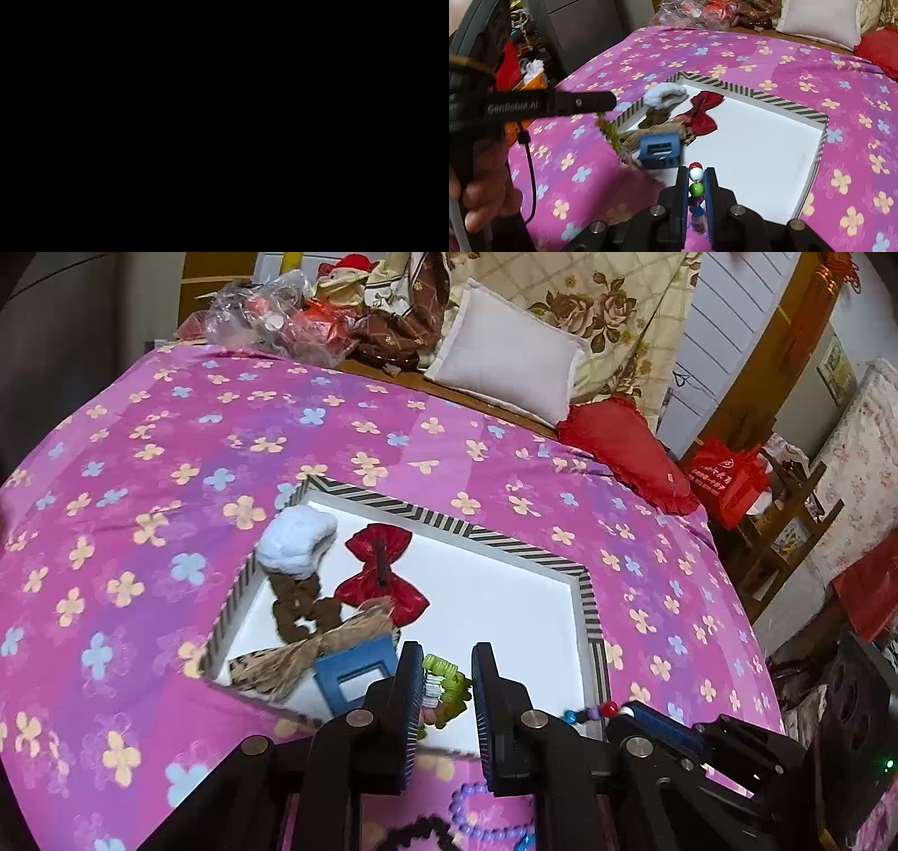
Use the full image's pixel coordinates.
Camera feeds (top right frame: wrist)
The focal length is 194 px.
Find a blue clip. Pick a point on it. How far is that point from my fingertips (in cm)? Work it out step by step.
Where the fingertips would meet: at (694, 175), depth ≈ 12.9 cm
Blue clip: at (661, 150), depth ≈ 29.5 cm
Forward = object depth - fingertip depth = 29.5 - 12.9 = 16.6 cm
Right of the fingertips ≈ -5.0 cm
Down from the fingertips ≈ 0.7 cm
Total distance = √(forward² + right² + down²) = √(16.6² + (-5.0)² + 0.7²) = 17.4 cm
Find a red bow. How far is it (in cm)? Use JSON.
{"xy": [701, 113], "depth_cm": 34.4}
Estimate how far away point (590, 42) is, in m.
1.195
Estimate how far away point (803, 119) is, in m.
0.296
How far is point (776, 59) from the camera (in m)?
0.475
